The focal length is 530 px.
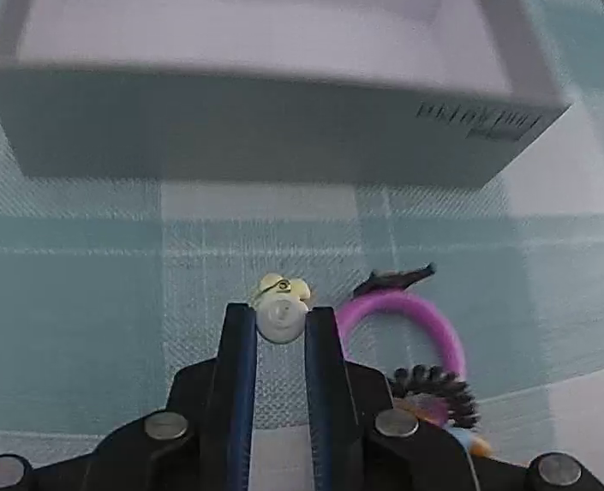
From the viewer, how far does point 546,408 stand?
0.608 ft

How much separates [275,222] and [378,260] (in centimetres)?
4.0

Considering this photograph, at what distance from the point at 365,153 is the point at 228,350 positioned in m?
0.097

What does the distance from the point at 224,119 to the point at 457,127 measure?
7.5cm

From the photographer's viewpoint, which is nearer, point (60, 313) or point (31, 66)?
point (31, 66)

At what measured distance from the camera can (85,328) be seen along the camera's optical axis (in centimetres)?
15.7

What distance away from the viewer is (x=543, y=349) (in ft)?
0.638

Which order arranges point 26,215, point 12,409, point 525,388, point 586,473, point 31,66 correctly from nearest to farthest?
point 586,473 → point 31,66 → point 12,409 → point 26,215 → point 525,388

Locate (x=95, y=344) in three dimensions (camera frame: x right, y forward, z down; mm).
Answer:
(-64, 156, 32)

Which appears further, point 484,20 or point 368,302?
point 484,20

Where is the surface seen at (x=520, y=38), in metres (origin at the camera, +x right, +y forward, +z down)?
(0.084, 0.177, -0.076)

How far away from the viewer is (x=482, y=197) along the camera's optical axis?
21.3cm

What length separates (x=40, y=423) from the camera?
0.142 metres

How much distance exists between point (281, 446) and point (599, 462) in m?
0.134

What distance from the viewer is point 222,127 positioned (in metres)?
0.152

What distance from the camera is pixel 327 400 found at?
0.291ft

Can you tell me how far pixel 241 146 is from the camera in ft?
0.536

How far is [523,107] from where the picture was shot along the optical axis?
0.155m

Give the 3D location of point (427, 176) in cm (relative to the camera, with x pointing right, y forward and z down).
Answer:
(4.8, 19.7, -2.6)

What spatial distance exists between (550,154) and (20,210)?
9.04 inches

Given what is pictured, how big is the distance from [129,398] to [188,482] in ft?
0.283

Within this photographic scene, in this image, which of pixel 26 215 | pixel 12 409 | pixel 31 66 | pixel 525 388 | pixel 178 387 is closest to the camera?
pixel 178 387

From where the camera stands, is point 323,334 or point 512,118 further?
point 512,118
